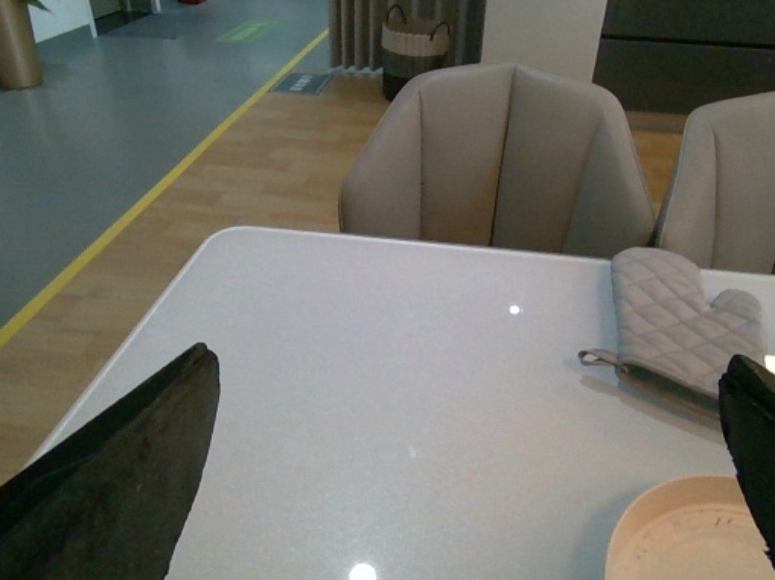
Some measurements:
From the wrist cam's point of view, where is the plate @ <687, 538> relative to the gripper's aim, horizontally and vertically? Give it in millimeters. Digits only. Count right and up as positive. [197, -346]
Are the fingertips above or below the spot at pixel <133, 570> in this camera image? above
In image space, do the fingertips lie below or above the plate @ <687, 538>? above
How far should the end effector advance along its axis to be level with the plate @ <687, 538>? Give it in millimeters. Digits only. 200
